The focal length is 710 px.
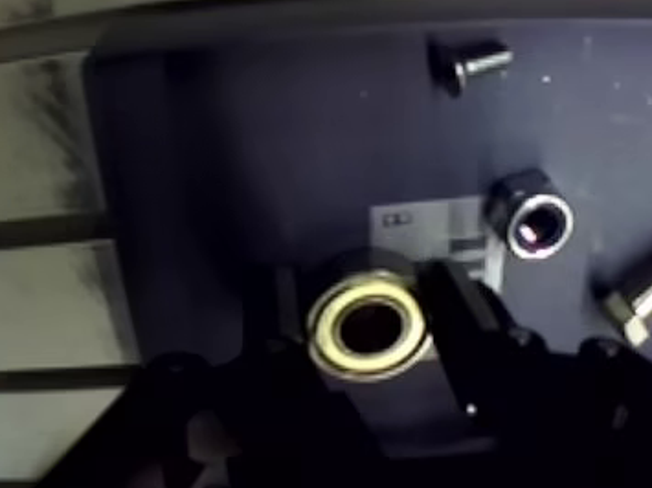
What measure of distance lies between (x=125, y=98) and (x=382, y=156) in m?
0.064

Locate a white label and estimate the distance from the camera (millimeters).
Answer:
[417, 219], 174 millimeters

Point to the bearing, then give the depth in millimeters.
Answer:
[368,327], 181 millimeters

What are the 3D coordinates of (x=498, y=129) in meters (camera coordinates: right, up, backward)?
(0.042, 0.027, -0.164)

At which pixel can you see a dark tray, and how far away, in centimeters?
[157,145], 13.2 centimeters

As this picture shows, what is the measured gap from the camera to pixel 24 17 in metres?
0.143

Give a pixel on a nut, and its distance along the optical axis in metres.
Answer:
[531,215], 0.172 metres

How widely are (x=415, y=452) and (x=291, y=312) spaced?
7.9cm

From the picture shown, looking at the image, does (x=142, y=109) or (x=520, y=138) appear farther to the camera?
(x=520, y=138)

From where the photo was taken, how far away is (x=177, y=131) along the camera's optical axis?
15.1 cm

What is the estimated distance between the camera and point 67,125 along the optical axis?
0.158 metres

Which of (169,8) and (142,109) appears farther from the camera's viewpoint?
(169,8)

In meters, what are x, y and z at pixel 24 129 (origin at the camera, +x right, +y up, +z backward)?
(-0.072, 0.027, -0.156)

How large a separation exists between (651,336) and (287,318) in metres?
0.124

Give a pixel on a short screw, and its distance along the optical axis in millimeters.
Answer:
(474, 59), 148 millimeters

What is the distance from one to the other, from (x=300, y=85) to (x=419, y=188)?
0.128ft

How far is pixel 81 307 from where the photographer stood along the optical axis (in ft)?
0.603

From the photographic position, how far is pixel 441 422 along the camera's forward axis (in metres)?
0.207

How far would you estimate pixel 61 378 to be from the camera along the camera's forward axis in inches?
7.87

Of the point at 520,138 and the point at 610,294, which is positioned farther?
the point at 610,294

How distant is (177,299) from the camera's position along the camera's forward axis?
6.05 inches

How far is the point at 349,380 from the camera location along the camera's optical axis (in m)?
0.198
